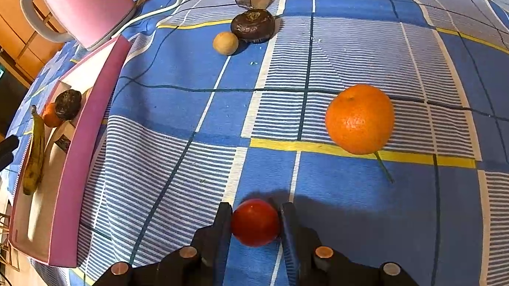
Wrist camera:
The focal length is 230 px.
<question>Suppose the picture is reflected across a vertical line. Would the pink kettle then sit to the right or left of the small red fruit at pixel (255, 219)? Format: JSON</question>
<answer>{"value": "right"}</answer>
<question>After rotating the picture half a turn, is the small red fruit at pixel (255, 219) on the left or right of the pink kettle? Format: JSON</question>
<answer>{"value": "left"}</answer>
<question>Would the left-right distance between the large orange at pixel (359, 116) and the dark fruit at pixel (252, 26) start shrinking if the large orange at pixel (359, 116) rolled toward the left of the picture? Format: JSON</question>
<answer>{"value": "yes"}</answer>
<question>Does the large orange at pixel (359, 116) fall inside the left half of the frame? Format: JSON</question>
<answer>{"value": "no"}</answer>
